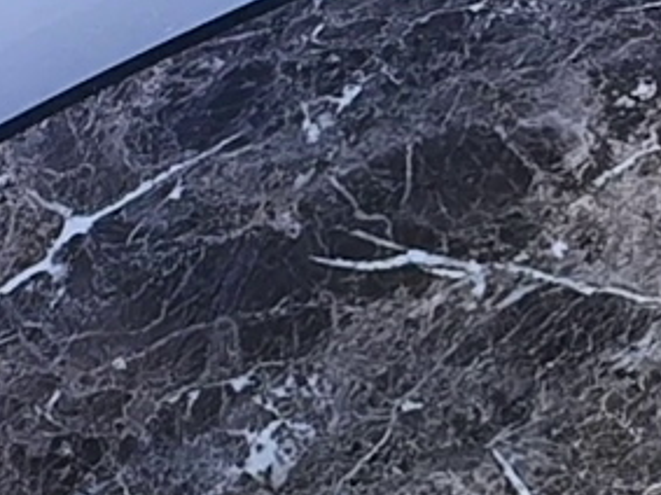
(1) Please report the distance between the lens and pixel (x=522, y=222). Tell me briefly.
Solution: Pixel (x=522, y=222) has a depth from the camera of 14.5 inches.
(2) Check whether the distance from the camera to pixel (x=321, y=101) exceeds 8 inches.
Solution: Yes.
(3) Which is the more faraway one, pixel (x=19, y=66) or pixel (x=213, y=430)? Use a full sentence.
Solution: Of the two, pixel (x=19, y=66) and pixel (x=213, y=430), the farther is pixel (x=19, y=66).
(4) Tell me whether pixel (x=652, y=374) is closer to the camera than pixel (x=66, y=1).
Solution: Yes.
(5) Tell me the distance from the viewpoint to pixel (x=631, y=73). Use a full sentence.
Solution: The distance between the camera and pixel (x=631, y=73) comes out to 15.8 inches.
